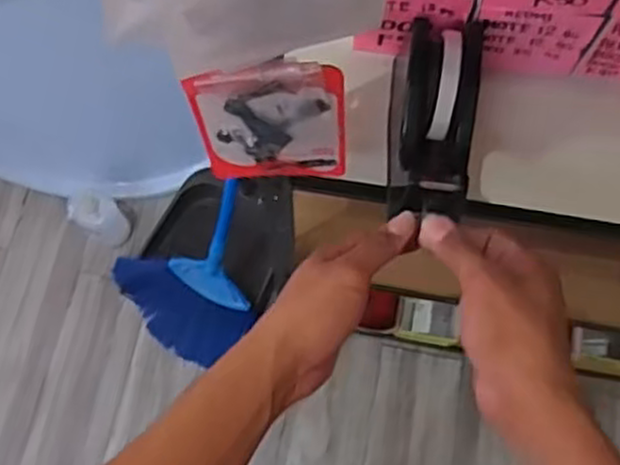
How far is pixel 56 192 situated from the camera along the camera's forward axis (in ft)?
4.414

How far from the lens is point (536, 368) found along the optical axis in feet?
1.371

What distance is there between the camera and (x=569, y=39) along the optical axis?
593 millimetres

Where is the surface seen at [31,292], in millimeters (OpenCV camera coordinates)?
(-547, 118, 1436)

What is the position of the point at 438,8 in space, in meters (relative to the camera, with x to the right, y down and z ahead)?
(0.102, -0.179, 0.587)

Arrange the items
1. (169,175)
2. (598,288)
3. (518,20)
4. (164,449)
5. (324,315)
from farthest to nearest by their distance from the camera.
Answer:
(169,175) → (598,288) → (518,20) → (324,315) → (164,449)

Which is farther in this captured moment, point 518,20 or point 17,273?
point 17,273

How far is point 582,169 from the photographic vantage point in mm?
644

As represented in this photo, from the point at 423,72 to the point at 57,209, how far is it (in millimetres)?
1086

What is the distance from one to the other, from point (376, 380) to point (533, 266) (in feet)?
3.131

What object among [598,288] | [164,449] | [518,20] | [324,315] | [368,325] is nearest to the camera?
[164,449]

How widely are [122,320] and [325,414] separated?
42.4 cm

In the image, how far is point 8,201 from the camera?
1.480 metres

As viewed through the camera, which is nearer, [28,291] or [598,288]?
[598,288]

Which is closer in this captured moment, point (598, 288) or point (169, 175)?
point (598, 288)

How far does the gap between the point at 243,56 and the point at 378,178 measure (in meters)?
0.282

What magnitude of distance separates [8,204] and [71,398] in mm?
415

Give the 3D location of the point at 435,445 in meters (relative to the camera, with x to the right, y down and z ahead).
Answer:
(0.222, 0.379, 1.366)

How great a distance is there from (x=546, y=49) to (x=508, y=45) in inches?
1.17

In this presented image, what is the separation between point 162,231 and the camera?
1448 millimetres

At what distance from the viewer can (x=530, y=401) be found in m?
0.417

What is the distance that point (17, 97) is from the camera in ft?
4.020

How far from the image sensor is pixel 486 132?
63.7 centimetres
